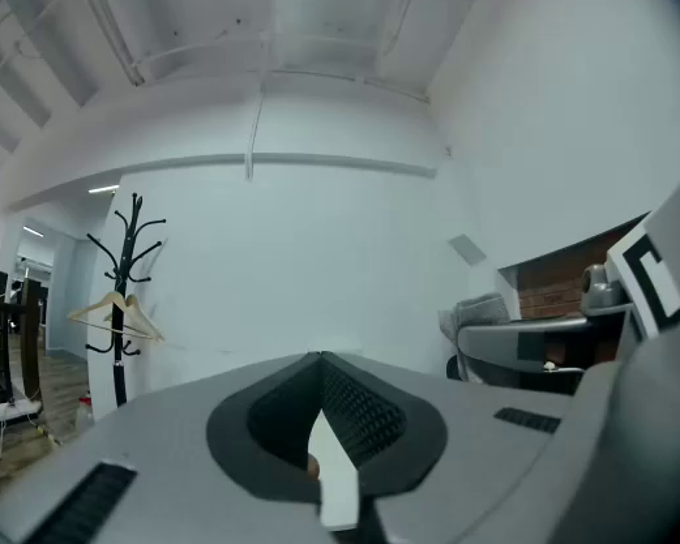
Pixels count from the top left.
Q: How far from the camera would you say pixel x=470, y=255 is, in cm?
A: 113.2 cm
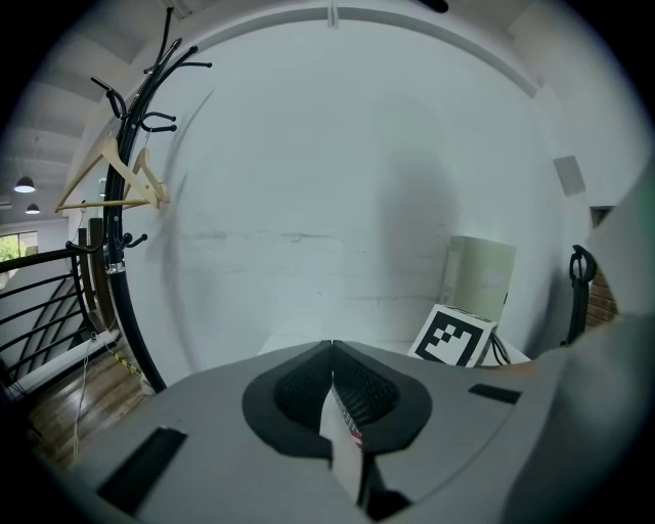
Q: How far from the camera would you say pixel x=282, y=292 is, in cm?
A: 40.4 cm
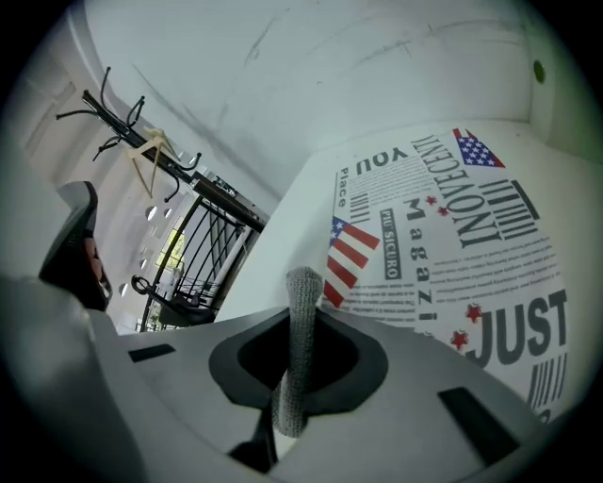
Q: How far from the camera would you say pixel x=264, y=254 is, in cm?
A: 26.4 cm
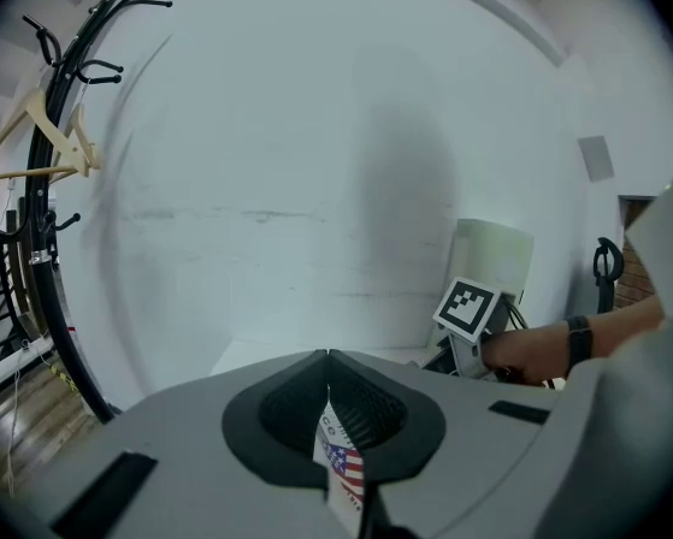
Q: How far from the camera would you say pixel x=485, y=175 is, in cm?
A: 34.5 cm
